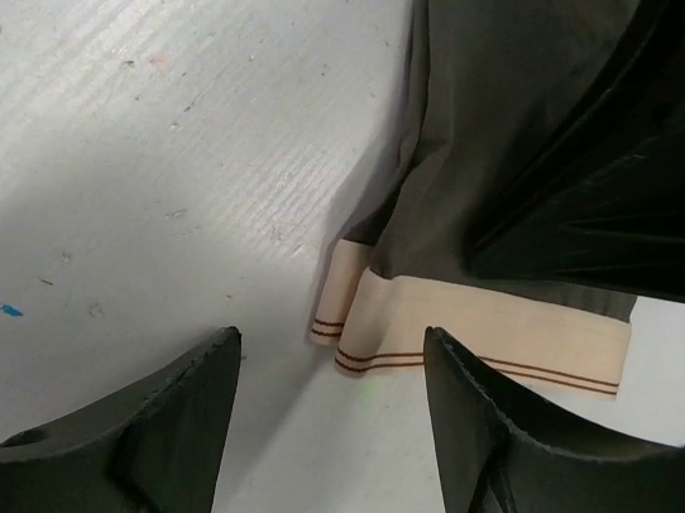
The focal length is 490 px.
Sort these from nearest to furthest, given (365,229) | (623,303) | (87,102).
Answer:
(87,102) → (365,229) → (623,303)

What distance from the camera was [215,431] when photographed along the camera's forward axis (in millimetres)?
120

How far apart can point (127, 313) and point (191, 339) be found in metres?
0.020

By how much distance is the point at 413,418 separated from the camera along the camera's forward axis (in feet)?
0.636

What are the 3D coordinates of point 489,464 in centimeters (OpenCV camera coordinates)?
(2.4, 3.4, 7.9)

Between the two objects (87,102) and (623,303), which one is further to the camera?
(623,303)

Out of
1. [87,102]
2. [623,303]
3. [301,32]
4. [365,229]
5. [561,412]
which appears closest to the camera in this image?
[561,412]

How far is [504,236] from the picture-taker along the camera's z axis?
0.163 metres

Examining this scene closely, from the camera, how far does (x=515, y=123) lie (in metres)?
0.185

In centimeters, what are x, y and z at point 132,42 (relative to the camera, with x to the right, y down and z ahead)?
(-5.4, -5.5, 12.7)

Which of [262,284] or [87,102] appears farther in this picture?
[262,284]

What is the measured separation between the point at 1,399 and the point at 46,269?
3.5 cm

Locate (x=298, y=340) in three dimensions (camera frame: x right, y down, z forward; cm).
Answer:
(-1.4, 2.8, 16.4)

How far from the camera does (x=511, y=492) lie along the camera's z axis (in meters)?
0.069

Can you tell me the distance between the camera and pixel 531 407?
8.6 centimetres

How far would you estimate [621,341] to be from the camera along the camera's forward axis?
0.741 ft

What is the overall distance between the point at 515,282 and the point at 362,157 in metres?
0.080

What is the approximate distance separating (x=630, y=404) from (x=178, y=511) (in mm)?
261

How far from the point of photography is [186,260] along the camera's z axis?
14.3 cm

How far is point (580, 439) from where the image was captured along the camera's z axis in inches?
2.68

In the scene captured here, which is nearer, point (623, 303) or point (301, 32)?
point (301, 32)

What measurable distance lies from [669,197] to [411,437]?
126 millimetres

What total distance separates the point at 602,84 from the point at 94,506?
16.0 centimetres
